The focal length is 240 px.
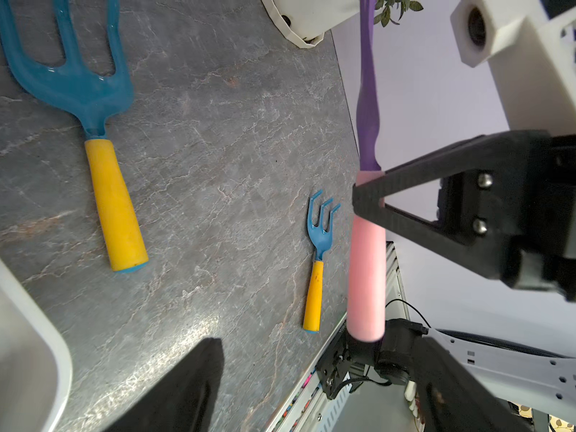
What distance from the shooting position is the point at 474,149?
0.294ft

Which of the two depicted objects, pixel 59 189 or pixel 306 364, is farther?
pixel 306 364

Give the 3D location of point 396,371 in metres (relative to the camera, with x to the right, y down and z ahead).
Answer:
(0.165, 0.220, 0.354)

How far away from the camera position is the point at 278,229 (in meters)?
0.356

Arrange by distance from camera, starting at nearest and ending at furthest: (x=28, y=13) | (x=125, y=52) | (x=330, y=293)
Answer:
(x=28, y=13), (x=125, y=52), (x=330, y=293)

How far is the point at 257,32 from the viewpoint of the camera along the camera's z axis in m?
0.356

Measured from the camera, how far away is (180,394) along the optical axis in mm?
79

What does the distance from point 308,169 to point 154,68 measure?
0.794 feet

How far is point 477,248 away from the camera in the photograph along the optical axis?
0.093 meters

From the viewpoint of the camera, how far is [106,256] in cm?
22.0

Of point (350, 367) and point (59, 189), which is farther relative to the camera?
point (350, 367)

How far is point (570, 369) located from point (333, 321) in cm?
30.8

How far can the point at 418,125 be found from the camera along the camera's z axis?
0.488 meters

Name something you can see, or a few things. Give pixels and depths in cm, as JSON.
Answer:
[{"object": "held rake", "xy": [365, 277], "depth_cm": 13.3}]

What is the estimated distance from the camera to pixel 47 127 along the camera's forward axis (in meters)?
0.202

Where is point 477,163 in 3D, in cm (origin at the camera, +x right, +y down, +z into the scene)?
(7.6, -2.0, 8.9)

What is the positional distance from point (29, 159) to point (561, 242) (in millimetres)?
306

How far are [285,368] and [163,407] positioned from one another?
0.317m
